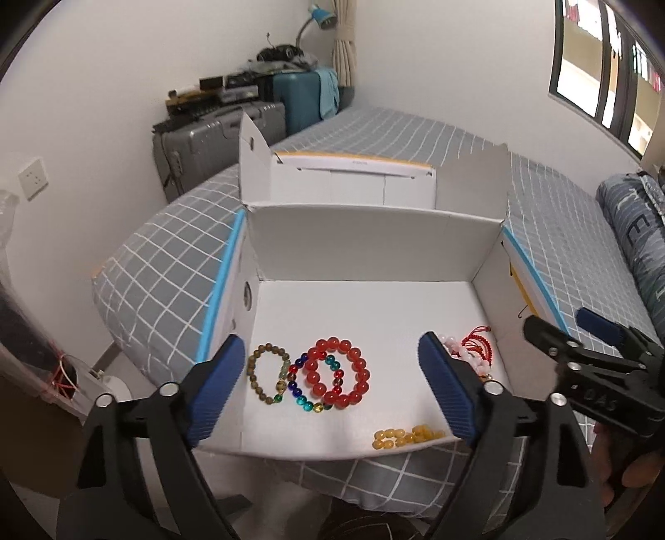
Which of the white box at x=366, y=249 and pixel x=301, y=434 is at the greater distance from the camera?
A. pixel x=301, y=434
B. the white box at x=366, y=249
B.
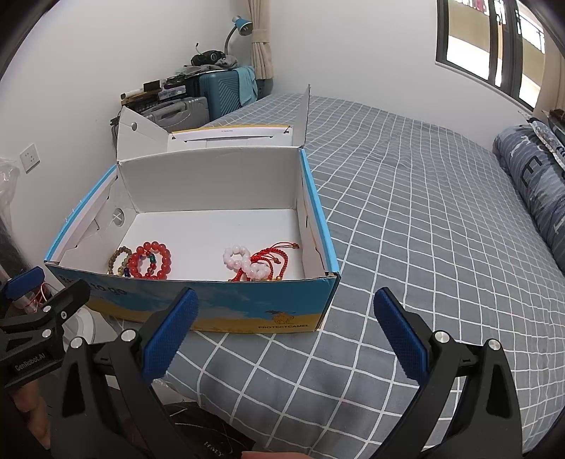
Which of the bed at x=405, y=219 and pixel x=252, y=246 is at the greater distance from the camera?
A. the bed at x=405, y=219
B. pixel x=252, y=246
A.
